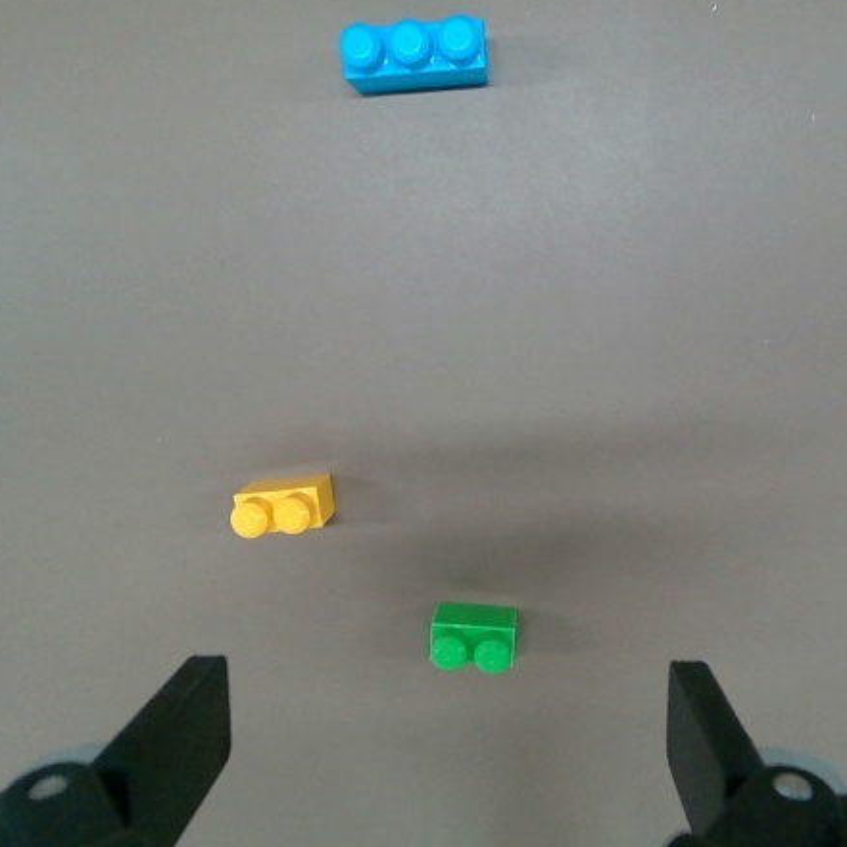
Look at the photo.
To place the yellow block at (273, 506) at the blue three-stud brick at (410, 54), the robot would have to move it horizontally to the right in the image.
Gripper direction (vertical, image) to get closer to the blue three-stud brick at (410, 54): up.
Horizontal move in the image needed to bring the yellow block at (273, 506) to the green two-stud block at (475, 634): right.
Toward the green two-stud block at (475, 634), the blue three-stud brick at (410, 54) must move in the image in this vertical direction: down.
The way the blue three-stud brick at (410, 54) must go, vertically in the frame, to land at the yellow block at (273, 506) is down.
